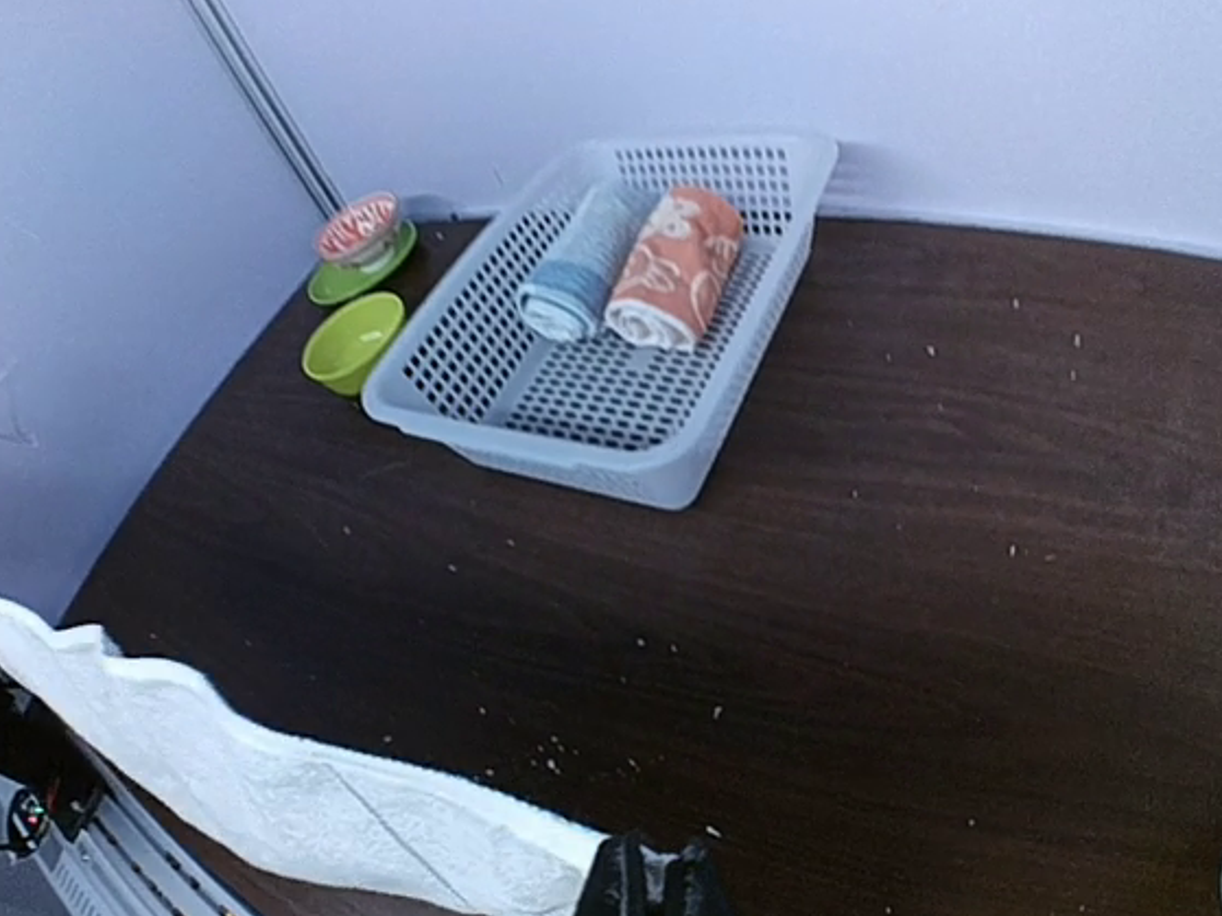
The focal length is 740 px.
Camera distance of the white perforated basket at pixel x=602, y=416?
about 55.2 centimetres

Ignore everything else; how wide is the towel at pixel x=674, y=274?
about 7.5 centimetres

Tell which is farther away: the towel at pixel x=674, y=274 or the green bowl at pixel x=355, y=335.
the green bowl

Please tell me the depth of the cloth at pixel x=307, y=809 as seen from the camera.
about 15.1 centimetres

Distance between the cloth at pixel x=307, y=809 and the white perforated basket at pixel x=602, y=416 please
about 42.2 centimetres

